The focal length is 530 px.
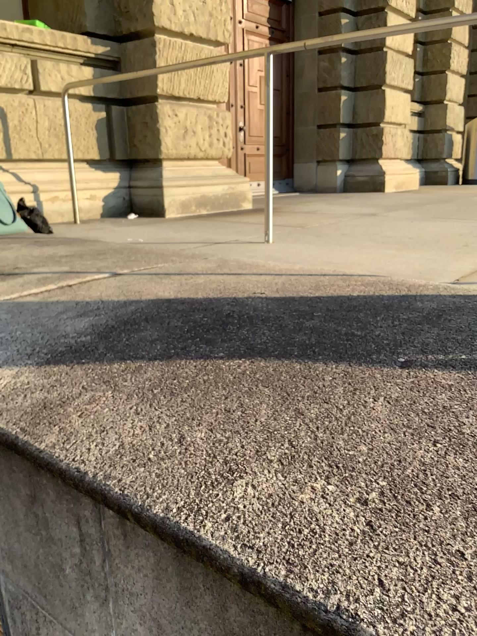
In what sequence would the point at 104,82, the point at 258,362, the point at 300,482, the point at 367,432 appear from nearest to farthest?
the point at 300,482
the point at 367,432
the point at 258,362
the point at 104,82

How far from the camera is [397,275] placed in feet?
6.61

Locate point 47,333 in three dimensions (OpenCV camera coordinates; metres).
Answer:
(-0.45, 0.05, 1.27)

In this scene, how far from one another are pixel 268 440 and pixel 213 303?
0.76m

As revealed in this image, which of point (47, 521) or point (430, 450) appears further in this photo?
point (47, 521)

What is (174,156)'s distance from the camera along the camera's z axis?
4.72 metres

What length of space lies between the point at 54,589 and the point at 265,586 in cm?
80

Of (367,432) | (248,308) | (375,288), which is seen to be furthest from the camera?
(375,288)

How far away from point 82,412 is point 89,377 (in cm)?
15

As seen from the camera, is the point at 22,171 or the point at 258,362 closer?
the point at 258,362

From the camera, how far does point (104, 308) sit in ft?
4.84

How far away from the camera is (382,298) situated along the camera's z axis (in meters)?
1.56

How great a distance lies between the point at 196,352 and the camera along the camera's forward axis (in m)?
1.11

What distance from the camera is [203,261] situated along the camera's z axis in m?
2.25

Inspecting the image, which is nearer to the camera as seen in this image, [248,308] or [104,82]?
[248,308]

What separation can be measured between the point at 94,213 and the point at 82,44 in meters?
1.34

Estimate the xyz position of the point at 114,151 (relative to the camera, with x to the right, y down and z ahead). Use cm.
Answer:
(-109, -141, 469)

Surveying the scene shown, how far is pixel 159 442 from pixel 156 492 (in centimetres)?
12

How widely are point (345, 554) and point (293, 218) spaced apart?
332 cm

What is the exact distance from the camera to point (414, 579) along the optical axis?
20.2 inches

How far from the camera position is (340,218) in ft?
12.1

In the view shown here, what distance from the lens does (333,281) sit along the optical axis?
6.02ft

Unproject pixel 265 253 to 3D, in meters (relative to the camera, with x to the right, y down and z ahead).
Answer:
(0.13, -0.27, 2.47)
